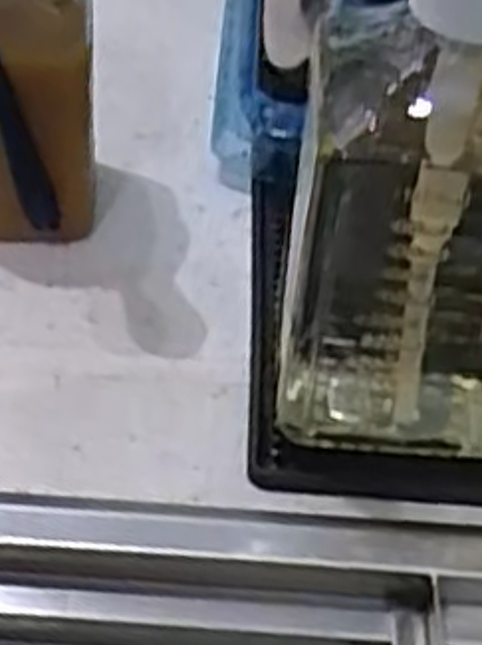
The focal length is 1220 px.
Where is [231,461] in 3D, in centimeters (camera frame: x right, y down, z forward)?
(-0.4, 5.8, 50.8)

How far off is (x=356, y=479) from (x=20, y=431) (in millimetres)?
143

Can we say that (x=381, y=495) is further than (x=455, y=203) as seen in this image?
Yes

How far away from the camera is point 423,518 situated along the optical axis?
502mm

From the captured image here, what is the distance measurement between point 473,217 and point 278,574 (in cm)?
16.0

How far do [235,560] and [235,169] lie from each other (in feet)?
0.784

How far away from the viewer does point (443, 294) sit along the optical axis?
1.634ft

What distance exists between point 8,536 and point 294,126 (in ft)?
0.895

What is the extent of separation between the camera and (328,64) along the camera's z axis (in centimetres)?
46.8

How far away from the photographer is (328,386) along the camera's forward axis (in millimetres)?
497

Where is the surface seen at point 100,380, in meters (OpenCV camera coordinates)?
(-0.063, 0.026, 0.540)

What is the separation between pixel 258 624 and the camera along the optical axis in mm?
485

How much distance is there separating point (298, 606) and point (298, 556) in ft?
0.070

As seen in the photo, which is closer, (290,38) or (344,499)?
(344,499)

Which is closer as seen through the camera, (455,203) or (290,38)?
(455,203)

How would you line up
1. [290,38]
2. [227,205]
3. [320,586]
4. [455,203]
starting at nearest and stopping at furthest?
[455,203] < [320,586] < [227,205] < [290,38]

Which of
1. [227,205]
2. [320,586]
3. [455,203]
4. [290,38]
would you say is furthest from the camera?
[290,38]

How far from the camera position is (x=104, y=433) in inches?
20.34

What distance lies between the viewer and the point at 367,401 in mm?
491

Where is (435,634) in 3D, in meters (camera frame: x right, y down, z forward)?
(0.077, 0.124, 0.484)

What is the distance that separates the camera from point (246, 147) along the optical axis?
64.7 centimetres

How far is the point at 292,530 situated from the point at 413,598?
0.055 meters

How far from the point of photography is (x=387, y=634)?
1.588ft
